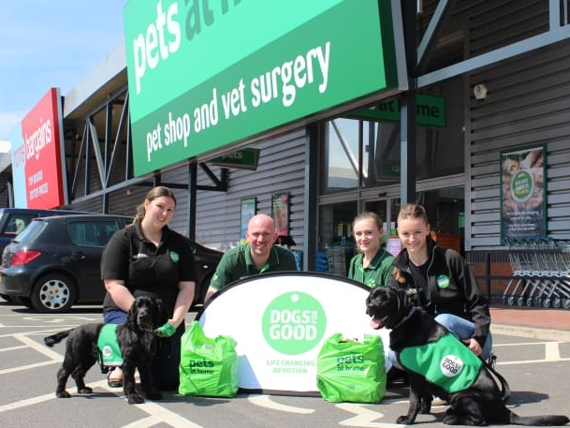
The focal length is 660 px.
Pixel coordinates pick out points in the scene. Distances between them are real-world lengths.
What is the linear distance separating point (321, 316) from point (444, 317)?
3.21 feet

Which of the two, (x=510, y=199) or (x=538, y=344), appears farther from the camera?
(x=510, y=199)

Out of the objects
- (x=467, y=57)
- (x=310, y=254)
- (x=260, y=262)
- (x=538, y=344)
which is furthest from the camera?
(x=467, y=57)

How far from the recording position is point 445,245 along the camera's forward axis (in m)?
13.3

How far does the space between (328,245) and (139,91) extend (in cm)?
672

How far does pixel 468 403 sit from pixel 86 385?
9.95ft

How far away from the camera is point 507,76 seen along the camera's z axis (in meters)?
12.5

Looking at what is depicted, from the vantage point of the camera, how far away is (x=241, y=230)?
2098 centimetres

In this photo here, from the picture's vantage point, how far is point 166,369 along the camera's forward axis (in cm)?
502

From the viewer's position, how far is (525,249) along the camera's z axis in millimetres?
11557

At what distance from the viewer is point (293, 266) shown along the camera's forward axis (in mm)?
5570

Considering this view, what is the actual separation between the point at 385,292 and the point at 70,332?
7.60 feet

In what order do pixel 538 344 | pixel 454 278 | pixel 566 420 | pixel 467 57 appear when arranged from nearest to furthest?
1. pixel 566 420
2. pixel 454 278
3. pixel 538 344
4. pixel 467 57

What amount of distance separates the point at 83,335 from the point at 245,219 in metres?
16.0

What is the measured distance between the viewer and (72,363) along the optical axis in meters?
4.69

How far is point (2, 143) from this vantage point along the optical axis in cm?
5544

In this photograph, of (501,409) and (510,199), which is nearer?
(501,409)

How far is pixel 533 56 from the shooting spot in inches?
472

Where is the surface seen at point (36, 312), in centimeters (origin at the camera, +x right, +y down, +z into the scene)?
(-411, 163, 1100)

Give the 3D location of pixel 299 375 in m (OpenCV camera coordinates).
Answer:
(0.10, 1.19, 4.89)

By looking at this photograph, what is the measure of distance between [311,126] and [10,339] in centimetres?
587

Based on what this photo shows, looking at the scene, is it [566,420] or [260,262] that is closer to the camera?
[566,420]

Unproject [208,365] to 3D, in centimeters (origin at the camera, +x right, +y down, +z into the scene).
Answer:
(-55, 109, 478)
